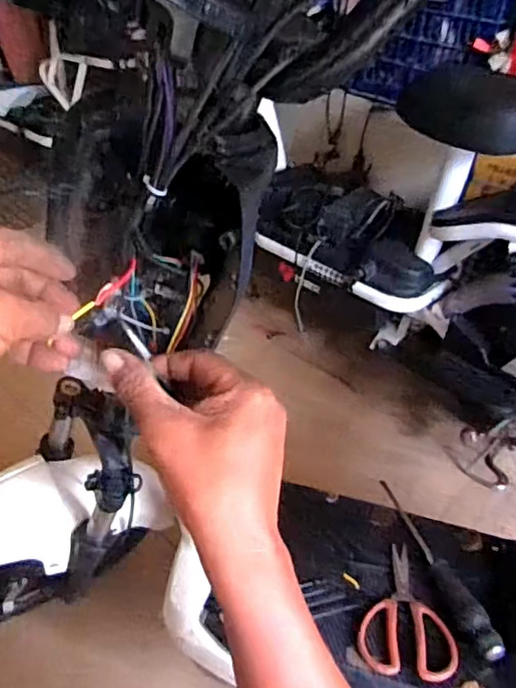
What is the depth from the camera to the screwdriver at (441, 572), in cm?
72.7
